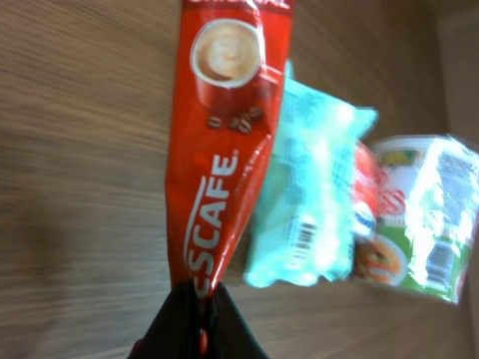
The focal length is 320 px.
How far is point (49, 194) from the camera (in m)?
0.119
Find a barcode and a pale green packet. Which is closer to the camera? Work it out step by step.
Barcode: at (439, 263), depth ~ 22.8 cm
Pale green packet: at (301, 250), depth ~ 17.1 cm
Compare the depths: 17.1 < 22.8
Closer: pale green packet
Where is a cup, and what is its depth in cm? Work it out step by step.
Pixel: (236, 79)
Endpoints: (206, 23), (250, 106)
Apparent size = sqrt((250 - 206)**2 + (106 - 23)**2) = 94 px
Real size ~ 2.0 cm
Depth = focal length * real size / apparent size = 320 * 2.0 / 94 = 6.8 cm
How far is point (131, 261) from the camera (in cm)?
13.7
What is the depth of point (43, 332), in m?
0.112
